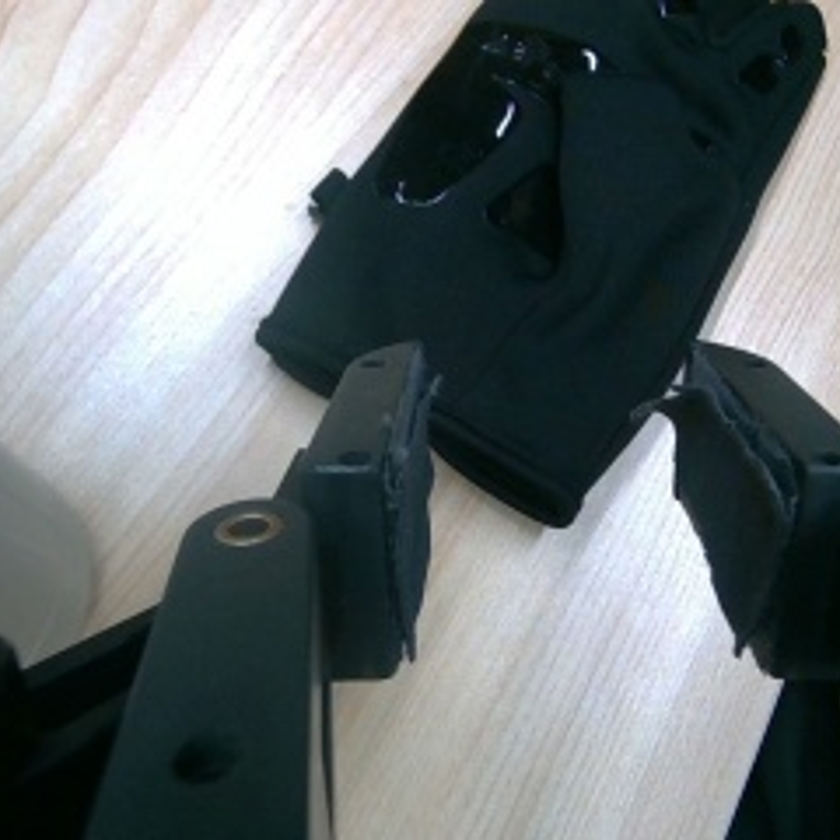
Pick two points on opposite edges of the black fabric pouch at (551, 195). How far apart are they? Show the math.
Actual size ≈ 9.3 cm
Edges: (403, 113), (715, 286)
Size in pixels = √((715 − 403)² + (286 − 113)²) = 357 px
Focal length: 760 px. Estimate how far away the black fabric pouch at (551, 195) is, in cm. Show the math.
Distance = focal length × actual size ÷ size in pixels = 760 × 9.3 ÷ 357 = 19.8 cm
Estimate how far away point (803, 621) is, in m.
0.08
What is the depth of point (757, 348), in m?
0.20
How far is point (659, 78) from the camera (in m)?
0.21
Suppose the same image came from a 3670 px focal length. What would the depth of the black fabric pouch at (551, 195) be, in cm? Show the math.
Distance = focal length × actual size ÷ size in pixels = 3670 × 9.3 ÷ 357 = 95.6 cm
